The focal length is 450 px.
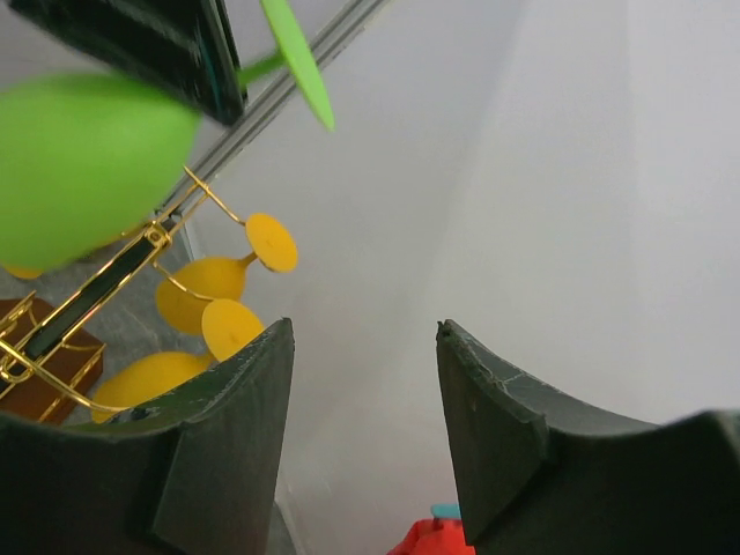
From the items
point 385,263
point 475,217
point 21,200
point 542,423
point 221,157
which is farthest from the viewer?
point 221,157

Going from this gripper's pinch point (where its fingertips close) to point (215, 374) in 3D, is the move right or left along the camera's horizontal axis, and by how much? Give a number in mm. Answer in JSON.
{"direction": "left", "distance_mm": 31}

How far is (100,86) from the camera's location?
20.2 cm

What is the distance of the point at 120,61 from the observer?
17.8 cm

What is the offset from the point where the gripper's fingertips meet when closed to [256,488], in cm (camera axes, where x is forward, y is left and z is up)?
(-5.4, 2.2, -2.8)

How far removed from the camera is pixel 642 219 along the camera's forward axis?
0.476 metres

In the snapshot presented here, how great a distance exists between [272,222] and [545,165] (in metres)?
0.330

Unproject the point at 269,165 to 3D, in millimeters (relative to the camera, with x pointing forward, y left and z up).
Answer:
(783, 173, 196)

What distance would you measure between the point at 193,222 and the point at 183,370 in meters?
0.520

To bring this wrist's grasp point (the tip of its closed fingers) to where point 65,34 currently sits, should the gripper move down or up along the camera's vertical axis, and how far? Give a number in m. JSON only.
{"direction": "up", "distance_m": 0.106}

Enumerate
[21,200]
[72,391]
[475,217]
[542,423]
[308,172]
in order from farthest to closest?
[308,172] → [475,217] → [72,391] → [21,200] → [542,423]

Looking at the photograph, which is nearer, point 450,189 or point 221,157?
point 450,189

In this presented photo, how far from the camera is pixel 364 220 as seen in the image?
2.172ft

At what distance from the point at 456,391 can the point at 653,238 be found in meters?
0.454

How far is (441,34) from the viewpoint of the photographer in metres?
0.644

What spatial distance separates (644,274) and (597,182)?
11.5cm

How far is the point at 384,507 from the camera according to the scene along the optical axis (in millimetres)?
582

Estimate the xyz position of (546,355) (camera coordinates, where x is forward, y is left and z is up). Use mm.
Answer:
(507, -199, -86)

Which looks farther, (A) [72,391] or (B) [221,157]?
(B) [221,157]

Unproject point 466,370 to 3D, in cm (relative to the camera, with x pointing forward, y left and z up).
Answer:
(10.1, -2.2, -2.1)

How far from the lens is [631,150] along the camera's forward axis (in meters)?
0.490

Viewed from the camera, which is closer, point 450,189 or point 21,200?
point 21,200

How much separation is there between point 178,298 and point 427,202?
33.8cm

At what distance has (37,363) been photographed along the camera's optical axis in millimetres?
273

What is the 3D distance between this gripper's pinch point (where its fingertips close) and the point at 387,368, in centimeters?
47.0

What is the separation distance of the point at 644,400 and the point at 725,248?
0.169 metres

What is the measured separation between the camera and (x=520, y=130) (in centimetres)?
56.0
